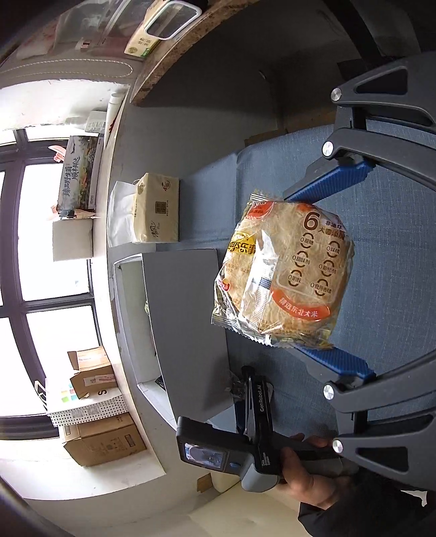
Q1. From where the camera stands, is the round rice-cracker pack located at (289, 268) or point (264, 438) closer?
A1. The round rice-cracker pack located at (289, 268)

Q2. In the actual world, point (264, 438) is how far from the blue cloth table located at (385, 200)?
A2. 25.7 centimeters

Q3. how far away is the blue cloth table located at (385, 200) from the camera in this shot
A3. 14.1 centimeters

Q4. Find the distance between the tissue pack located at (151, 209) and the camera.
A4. 35.1 centimeters

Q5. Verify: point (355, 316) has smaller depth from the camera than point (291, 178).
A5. Yep

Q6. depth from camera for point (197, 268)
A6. 29.2 centimeters

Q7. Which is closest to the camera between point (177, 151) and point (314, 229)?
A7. Point (314, 229)

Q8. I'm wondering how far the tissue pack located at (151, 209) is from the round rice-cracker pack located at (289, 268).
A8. 32.8 centimeters

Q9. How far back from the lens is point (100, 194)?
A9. 50.6 centimeters

